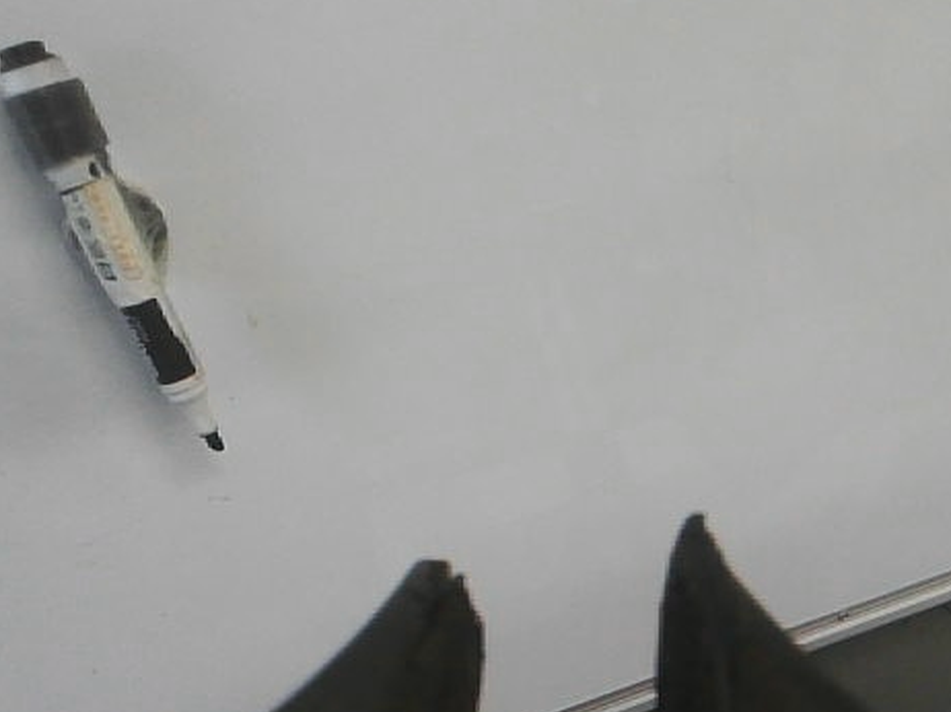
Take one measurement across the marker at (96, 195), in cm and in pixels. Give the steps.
True size ≈ 13.3 cm
Edges: (16, 43), (217, 425)
Size in the image = √((217 - 16)² + (425 - 43)²) = 432 px
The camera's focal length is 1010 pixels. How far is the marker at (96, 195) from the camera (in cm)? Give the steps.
Depth = focal length × true size / size in the image = 1010 × 13.3 / 432 = 31.1 cm
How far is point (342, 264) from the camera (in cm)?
36.1
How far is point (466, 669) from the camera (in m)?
0.111
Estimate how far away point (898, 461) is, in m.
0.483
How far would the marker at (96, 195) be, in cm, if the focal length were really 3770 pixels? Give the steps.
Depth = focal length × true size / size in the image = 3770 × 13.3 / 432 = 116.1 cm
